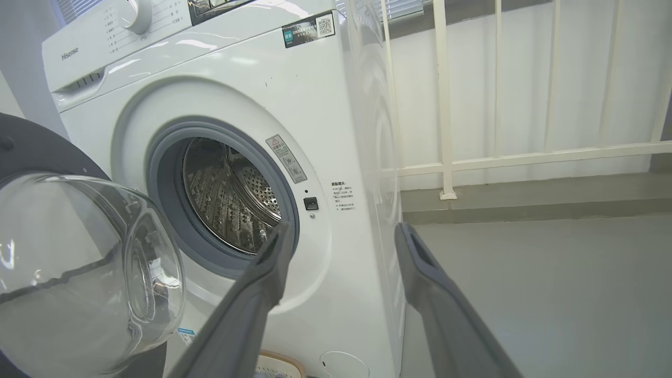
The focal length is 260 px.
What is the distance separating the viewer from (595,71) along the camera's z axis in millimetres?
781

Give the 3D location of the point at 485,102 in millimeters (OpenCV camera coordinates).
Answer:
(560, -325, 944)

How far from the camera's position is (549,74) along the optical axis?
838 mm

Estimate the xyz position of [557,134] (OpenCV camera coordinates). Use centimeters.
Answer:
(79.7, -19.6, 89.0)

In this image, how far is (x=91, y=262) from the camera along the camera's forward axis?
0.890 feet

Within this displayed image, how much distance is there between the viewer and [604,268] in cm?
66.6

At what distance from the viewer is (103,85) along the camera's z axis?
437 millimetres

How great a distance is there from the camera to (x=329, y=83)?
0.31 metres

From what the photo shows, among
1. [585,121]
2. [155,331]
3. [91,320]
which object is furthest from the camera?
[585,121]

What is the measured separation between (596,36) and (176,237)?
1301mm

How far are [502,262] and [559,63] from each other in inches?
26.97

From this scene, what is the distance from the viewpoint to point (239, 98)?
35.8 cm

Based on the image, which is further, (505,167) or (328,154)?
(505,167)

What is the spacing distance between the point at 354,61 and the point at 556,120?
3.095 ft

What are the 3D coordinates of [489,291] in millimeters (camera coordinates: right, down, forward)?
(423, 281, 693)

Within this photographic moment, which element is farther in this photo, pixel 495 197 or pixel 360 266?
pixel 495 197

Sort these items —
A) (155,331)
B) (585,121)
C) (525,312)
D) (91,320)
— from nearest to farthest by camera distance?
(91,320) < (155,331) < (525,312) < (585,121)

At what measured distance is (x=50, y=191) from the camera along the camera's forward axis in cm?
25.8

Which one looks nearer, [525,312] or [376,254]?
[376,254]

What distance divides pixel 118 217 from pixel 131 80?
0.785ft

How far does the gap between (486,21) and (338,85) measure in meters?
0.88

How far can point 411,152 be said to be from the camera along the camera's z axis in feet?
3.62

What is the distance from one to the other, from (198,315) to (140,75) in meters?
0.51
